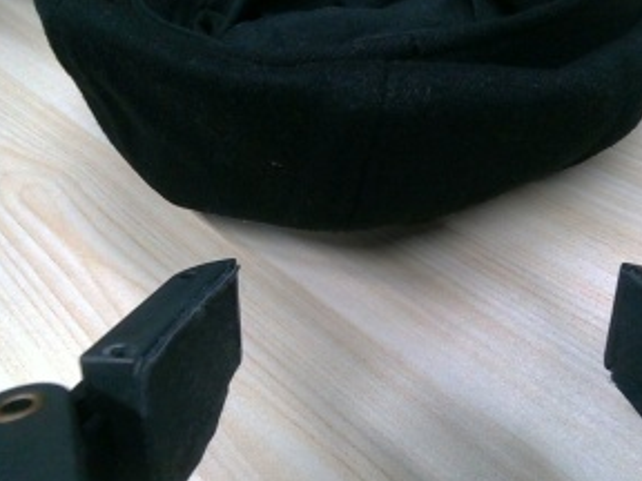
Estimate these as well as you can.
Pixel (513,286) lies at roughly 148 millimeters from the camera.
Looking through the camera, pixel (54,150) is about 225 millimeters away.
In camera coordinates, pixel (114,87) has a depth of 140 millimeters.
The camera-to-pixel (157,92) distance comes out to 133 millimeters.
